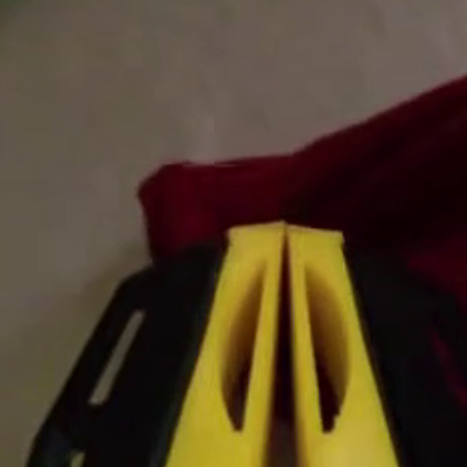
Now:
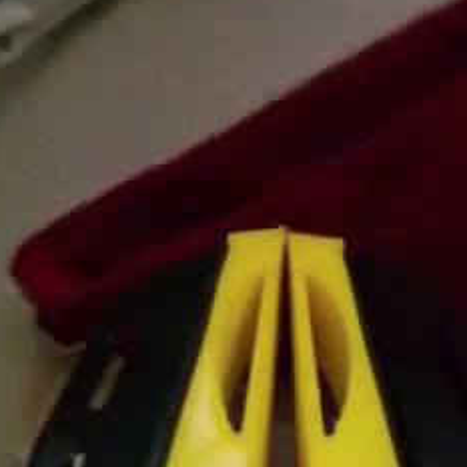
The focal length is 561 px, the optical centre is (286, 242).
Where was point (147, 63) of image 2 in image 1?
out of view
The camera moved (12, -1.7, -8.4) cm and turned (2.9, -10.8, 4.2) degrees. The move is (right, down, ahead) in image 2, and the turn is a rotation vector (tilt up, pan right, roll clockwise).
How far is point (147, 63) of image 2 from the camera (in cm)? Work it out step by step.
Same point in image 1: out of view, so can't triangulate
Depth: about 29.4 cm
